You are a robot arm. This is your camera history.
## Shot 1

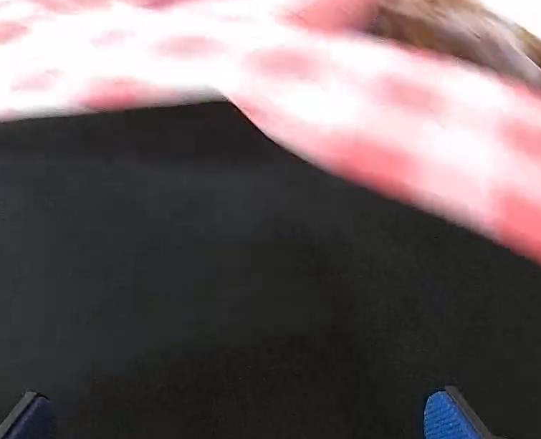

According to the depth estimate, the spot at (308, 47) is 46.4 cm from the camera.
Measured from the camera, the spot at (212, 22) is 52.2 cm away.
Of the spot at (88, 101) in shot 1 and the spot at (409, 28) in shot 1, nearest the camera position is the spot at (88, 101) in shot 1.
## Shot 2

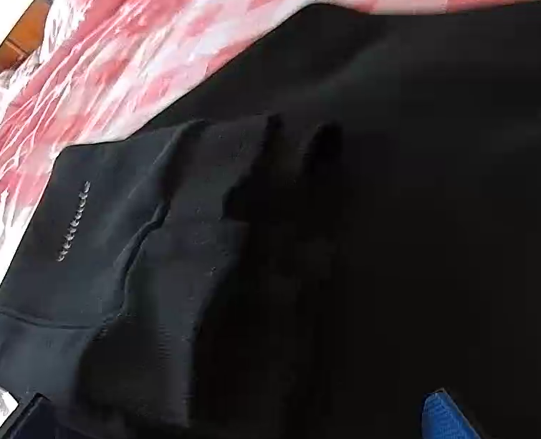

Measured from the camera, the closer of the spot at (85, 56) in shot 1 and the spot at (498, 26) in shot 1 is the spot at (85, 56) in shot 1.
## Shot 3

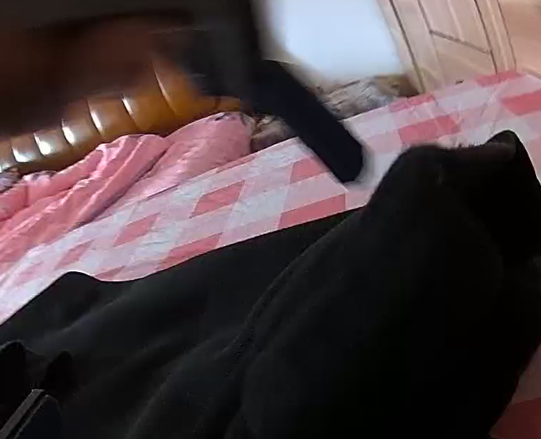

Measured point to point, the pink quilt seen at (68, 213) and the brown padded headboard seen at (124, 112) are 71.6 cm apart.
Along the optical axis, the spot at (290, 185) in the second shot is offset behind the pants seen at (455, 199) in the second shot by 3.4 cm.
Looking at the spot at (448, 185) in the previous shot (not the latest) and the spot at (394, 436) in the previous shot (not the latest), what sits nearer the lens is the spot at (394, 436) in the previous shot (not the latest).
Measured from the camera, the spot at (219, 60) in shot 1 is 44.4 cm away.
